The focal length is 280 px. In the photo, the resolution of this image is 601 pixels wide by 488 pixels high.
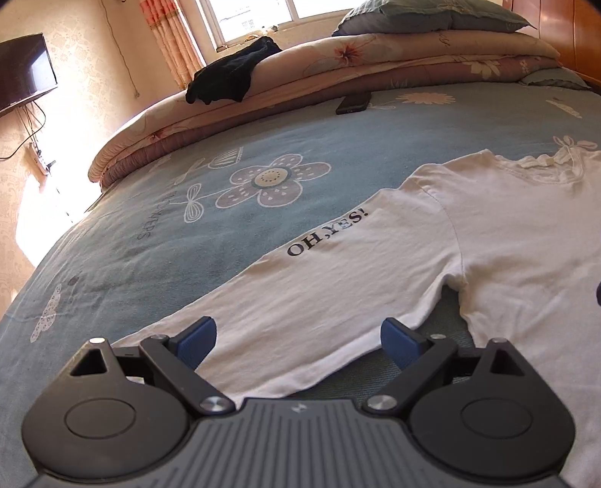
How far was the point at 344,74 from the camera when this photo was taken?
732 millimetres

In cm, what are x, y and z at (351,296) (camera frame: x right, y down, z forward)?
(3.9, 4.0, 21.0)

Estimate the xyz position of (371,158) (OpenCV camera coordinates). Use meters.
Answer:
(0.102, -0.125, 0.390)

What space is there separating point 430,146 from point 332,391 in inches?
14.43

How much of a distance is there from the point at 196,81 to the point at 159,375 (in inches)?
32.73

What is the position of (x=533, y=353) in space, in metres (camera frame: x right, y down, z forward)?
(0.151, 0.069, 0.127)

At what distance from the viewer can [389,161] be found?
1.206ft

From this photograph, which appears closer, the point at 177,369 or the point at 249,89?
the point at 177,369

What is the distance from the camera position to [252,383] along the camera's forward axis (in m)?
0.18

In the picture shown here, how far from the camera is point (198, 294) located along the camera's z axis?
26.8cm

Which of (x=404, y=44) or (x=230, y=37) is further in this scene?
(x=230, y=37)

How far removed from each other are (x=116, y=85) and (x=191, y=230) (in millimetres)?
2129

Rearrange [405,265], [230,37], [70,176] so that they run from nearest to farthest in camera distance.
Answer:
[405,265] → [70,176] → [230,37]

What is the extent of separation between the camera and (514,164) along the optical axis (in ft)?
0.93

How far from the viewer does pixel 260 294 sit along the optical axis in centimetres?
24.3

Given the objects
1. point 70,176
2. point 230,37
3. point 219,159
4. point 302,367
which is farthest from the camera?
point 230,37

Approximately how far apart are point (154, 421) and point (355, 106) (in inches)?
28.52

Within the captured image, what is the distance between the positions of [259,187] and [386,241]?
23.2 centimetres

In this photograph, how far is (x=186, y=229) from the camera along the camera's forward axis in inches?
14.83

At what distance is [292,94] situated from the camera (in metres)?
0.77

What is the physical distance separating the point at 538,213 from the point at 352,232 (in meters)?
0.20

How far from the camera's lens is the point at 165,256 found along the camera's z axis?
1.115 feet

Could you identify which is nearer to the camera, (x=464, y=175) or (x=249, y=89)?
(x=464, y=175)
